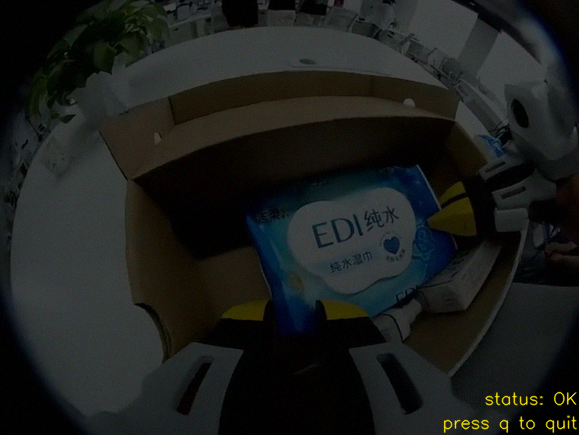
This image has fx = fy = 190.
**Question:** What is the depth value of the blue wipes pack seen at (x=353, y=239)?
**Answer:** 5.1 inches

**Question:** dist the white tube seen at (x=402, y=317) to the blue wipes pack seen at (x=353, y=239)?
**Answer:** 2.9 inches

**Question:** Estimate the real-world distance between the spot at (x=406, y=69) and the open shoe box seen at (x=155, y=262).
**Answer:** 31.6 inches

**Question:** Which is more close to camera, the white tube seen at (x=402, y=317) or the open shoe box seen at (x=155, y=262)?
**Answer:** the open shoe box

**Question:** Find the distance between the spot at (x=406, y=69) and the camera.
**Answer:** 17.4 inches

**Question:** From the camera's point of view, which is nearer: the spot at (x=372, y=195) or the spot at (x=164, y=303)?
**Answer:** the spot at (x=164, y=303)

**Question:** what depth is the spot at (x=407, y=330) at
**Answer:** 4.2 inches

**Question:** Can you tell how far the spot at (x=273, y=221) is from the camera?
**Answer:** 5.1 inches

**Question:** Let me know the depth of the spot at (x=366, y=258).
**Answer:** 5.0 inches

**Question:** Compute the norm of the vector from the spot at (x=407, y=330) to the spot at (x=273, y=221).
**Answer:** 5.1 inches

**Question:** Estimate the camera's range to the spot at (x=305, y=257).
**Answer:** 4.8 inches

